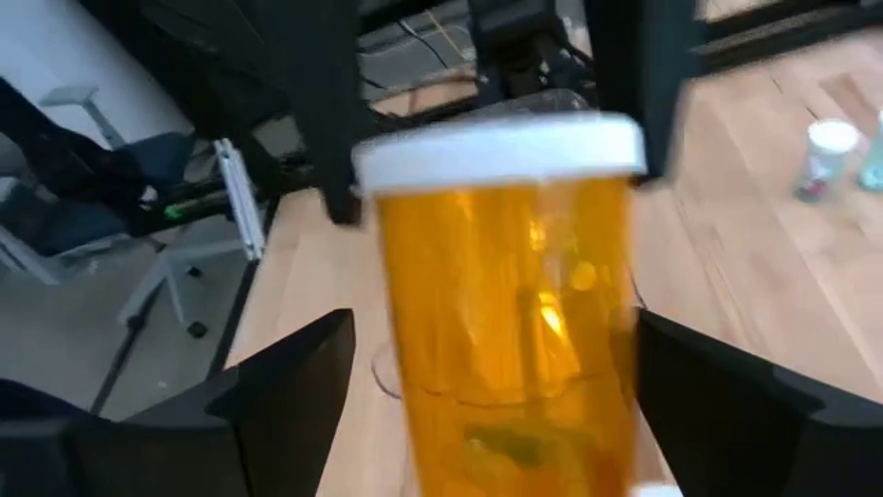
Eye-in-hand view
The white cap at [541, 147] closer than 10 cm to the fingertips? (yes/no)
yes
